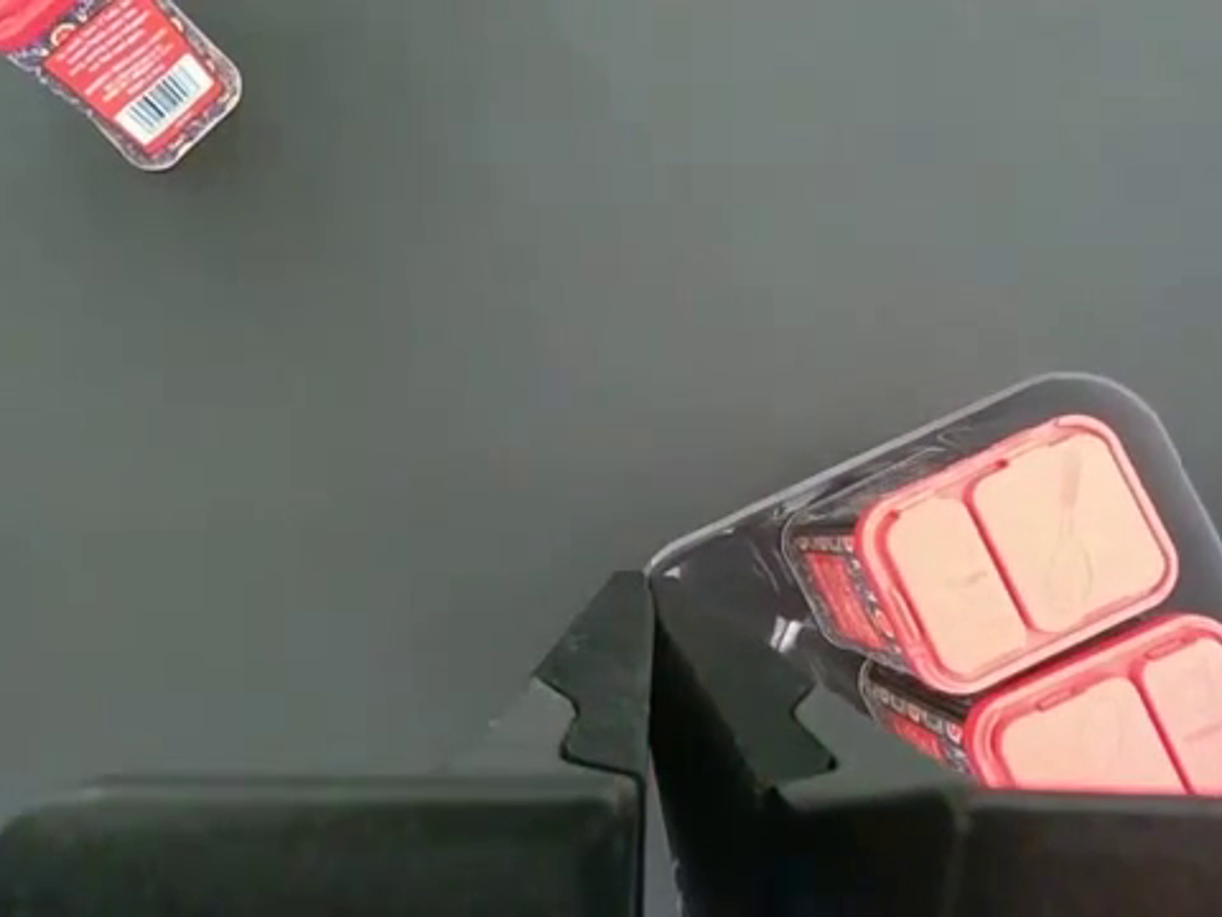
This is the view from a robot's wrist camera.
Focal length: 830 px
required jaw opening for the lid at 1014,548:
65mm.
